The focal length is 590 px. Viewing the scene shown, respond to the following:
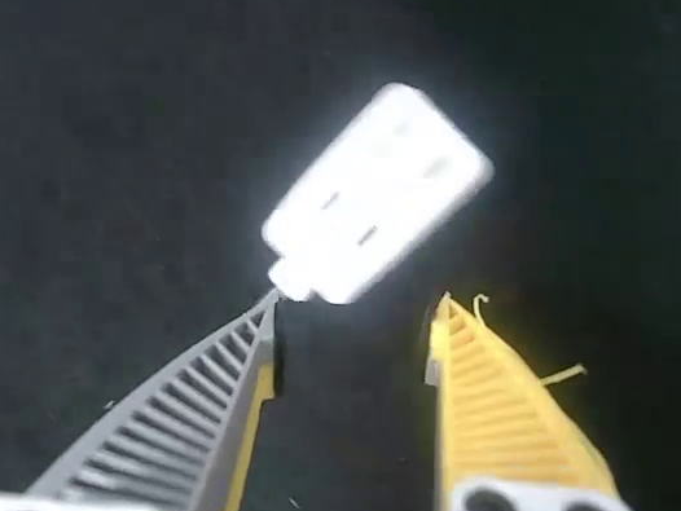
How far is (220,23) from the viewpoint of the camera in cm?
15.4

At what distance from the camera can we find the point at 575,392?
155mm

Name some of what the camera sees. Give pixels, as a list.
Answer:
- white socket block [376,195]

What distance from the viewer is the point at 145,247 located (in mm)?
161

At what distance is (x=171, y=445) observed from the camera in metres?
0.087

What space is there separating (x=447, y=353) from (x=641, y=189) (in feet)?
0.249

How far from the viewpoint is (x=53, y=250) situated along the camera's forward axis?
0.163 meters

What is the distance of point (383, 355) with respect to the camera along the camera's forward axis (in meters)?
0.158

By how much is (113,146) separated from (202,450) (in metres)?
0.102

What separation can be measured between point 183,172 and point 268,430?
7.3cm

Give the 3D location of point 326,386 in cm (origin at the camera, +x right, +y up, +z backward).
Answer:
(-0.4, -3.5, -15.9)

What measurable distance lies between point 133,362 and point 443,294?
8.6cm

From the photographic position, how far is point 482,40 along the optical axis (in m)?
0.149

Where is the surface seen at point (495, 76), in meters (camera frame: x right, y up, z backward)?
(0.039, 0.046, -0.149)

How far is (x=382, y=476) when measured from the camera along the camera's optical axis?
0.526 feet
